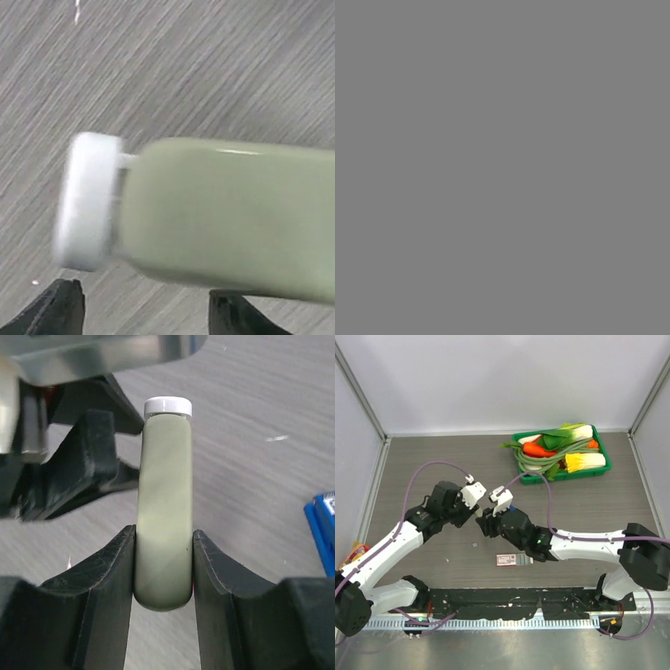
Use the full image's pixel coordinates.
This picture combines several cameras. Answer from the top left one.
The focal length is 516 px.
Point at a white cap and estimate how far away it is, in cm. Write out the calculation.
Pixel: (89, 202)
Edges: (74, 268), (104, 134)
Size in the image = sqrt((104 - 74)**2 + (268 - 134)**2) = 137 px
Physical size ~ 2.8 cm
Depth = focal length * physical size / size in the image = 516 * 2.8 / 137 = 10.5 cm
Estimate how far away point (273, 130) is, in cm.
25.4
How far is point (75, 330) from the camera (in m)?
0.14
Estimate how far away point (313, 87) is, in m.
0.25
